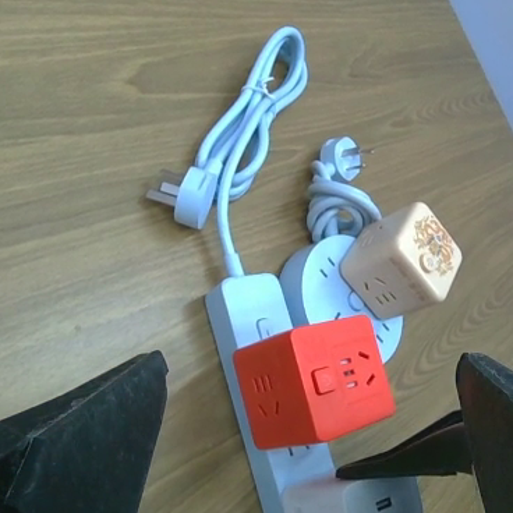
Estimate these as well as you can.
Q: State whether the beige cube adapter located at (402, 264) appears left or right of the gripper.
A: Should be right.
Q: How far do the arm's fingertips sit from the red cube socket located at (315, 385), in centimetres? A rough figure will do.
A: The gap is 12 cm.
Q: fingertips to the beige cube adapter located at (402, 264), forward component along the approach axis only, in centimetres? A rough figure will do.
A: About 16 cm along the axis.
